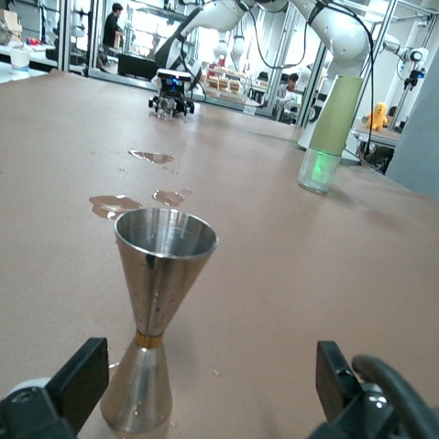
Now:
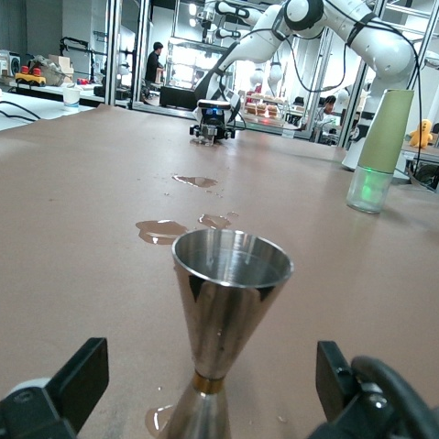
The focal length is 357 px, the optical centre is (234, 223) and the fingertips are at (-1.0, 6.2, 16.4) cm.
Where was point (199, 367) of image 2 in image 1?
[140, 326]
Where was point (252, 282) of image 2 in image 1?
[185, 254]
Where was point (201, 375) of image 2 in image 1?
[141, 333]
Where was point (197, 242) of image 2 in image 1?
[137, 219]
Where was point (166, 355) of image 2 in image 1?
[115, 320]
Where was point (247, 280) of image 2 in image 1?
[181, 252]
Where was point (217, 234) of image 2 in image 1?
[156, 212]
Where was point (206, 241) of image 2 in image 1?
[146, 218]
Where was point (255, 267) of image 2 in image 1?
[188, 240]
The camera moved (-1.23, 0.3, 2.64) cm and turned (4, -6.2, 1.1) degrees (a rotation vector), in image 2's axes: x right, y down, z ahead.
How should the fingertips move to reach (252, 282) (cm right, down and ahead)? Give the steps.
Same point in image 1: (185, 254)
Lens distortion: small
Corrected for the turn = (185, 254) rotated by (-4, 6.2, -1.1) degrees = (225, 280)
Disparity in x = 225 - 252 = -27 px
Pixels from centre = 225 - 234 = -9 px
Depth = (focal length * move right - pixels from centre * move ahead) / disparity = (357 * (-1.23) - (-9) * 2.64) / (-27) = (-439.11 - (-23.76)) / (-27) = -415.35 / (-27) = 15.4 cm
Right of the camera = (x - centre x) * depth / focal length = (252 - 234) * 15.4 / 357 = 0.8 cm
Down from the camera = (y - centre y) * depth / focal length = (282 - 223) * 15.4 / 357 = 2.5 cm
From the fingertips = (right, down, depth) - fingertips = (0.8, 2.5, 15.4) - (-1.0, 6.2, 16.4) = (1.8, -3.7, -1.0) cm
Between the fingers? no
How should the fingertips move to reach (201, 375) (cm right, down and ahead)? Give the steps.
Same point in image 1: (141, 333)
Lens distortion: small
Corrected for the turn = (141, 333) rotated by (-4, 6.2, -1.1) degrees = (182, 360)
Disparity in x = 182 - 201 = -19 px
Pixels from centre = 182 - 234 = -52 px
Depth = (focal length * move right - pixels from centre * move ahead) / disparity = (357 * (-1.23) - (-52) * 2.64) / (-19) = (-439.11 - (-137.28)) / (-19) = -301.83 / (-19) = 15.9 cm
Right of the camera = (x - centre x) * depth / focal length = (201 - 234) * 15.9 / 357 = -1.5 cm
Down from the camera = (y - centre y) * depth / focal length = (375 - 223) * 15.9 / 357 = 6.8 cm
From the fingertips = (right, down, depth) - fingertips = (-1.5, 6.8, 15.9) - (-1.0, 6.2, 16.4) = (-0.5, 0.6, -0.5) cm
Between the fingers? yes
